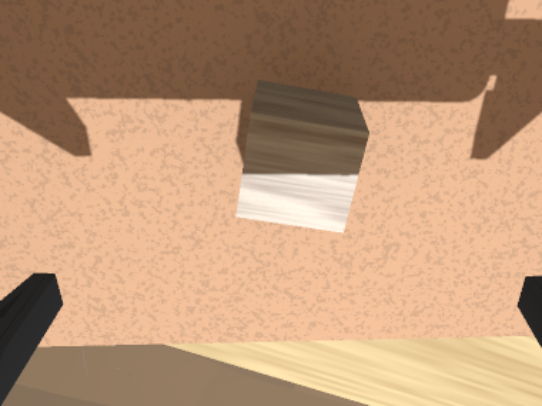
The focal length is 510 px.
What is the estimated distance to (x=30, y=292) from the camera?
0.366 feet

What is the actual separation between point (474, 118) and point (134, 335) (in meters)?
0.140

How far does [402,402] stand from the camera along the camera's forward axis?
0.241m

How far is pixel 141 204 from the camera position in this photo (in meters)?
0.165

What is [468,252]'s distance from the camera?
0.170 metres

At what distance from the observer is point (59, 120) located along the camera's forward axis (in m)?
0.153

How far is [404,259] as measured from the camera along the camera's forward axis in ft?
0.564

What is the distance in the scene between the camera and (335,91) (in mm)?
145

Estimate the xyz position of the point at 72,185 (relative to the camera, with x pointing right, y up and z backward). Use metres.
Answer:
(-0.061, 0.005, -0.163)

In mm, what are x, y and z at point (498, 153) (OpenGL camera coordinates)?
(70, 15, -152)

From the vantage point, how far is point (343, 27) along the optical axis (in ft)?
0.448
